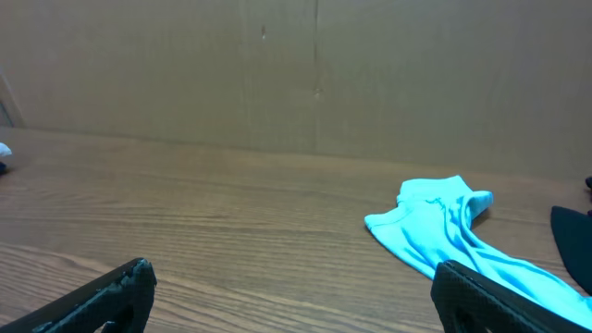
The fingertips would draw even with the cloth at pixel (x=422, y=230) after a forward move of 23.2 centimetres.
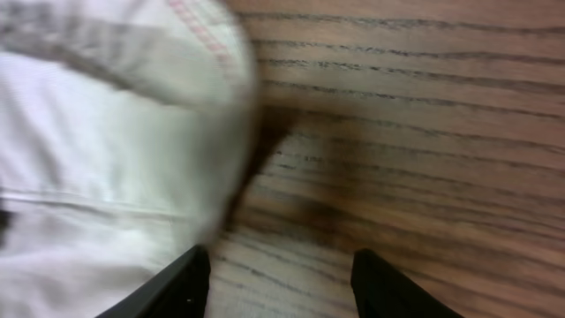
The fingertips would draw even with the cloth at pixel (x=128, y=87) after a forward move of 4.6 centimetres.
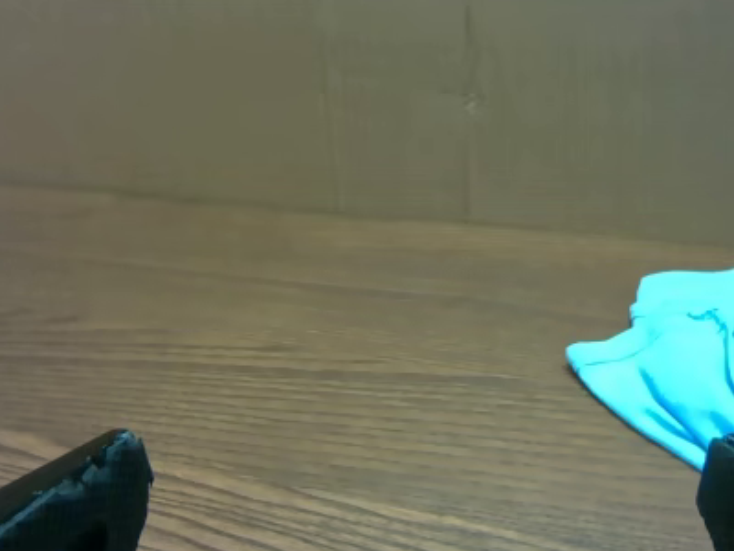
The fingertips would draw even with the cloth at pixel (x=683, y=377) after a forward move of 22.9 centimetres.
